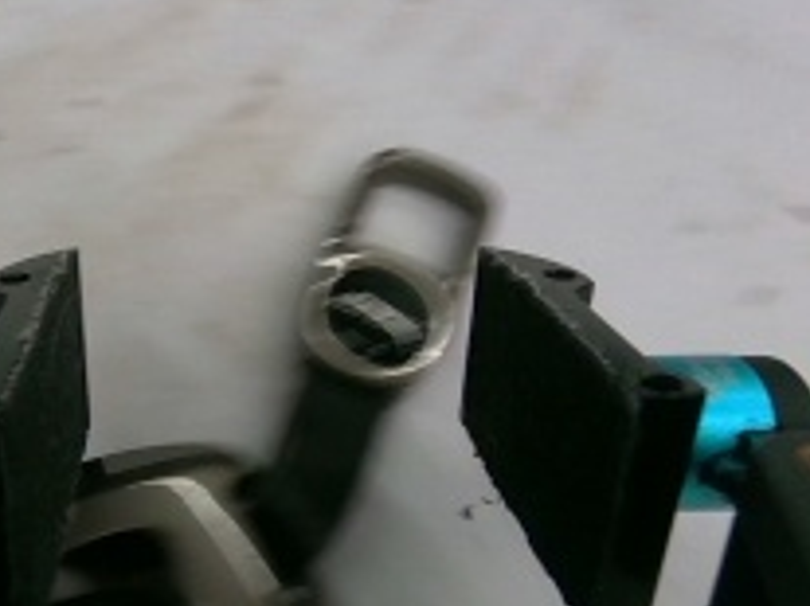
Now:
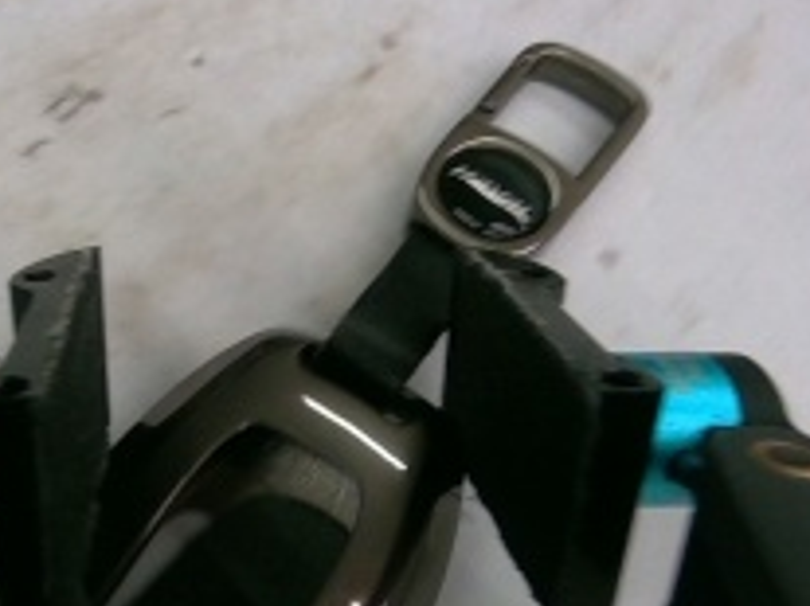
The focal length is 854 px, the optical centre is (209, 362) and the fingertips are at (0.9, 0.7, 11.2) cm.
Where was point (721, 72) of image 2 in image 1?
[569, 98]
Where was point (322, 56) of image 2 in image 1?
[205, 94]
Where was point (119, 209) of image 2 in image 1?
[16, 245]
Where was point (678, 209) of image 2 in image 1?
[543, 222]
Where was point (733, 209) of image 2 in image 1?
[591, 220]
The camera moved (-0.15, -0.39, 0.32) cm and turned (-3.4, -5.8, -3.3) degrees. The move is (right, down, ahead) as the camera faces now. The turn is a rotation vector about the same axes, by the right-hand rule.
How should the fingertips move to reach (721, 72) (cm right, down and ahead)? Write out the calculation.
In image 1: (569, 98)
Lens distortion: small, but the shift is too small to rely on once the turn is undone
Depth by eye ≈ 13.6 cm
Right of the camera = (x - centre x) × depth / focal length = (721 - 209) × 13.6 / 854 = 8.2 cm
Down from the camera = (y - centre y) × depth / focal length = (72 - 362) × 13.6 / 854 = -4.6 cm
From the fingertips = (right, down, depth) - fingertips = (8.2, -4.6, 13.6) - (0.9, 0.7, 11.2) = (7.3, -5.3, 2.4) cm
If I closed now, would that point be between the fingertips? no
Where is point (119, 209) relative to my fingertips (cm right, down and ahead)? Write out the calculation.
In image 1: (16, 245)
Lens distortion: small
Corrected for the turn = (16, 245) rotated by (3.4, 5.8, 3.3) degrees = (112, 187)
Disparity in y = 187 - 209 = -22 px
Pixels from centre = 187 - 362 = -175 px
Depth = (focal length × move down - pixels from centre × move ahead) / disparity = (854 × (-0.39) - (-175) × 0.32) / (-22) = (-333.06 - (-56)) / (-22) = -277.06 / (-22) = 12.6 cm
Right of the camera = (x - centre x) × depth / focal length = (119 - 209) × 12.6 / 854 = -1.3 cm
Down from the camera = (y - centre y) × depth / focal length = (209 - 362) × 12.6 / 854 = -2.3 cm
From the fingertips = (right, down, depth) - fingertips = (-1.3, -2.3, 12.6) - (0.9, 0.7, 11.2) = (-2.2, -3.0, 1.4) cm
If I closed now, would that point be between the fingertips? no
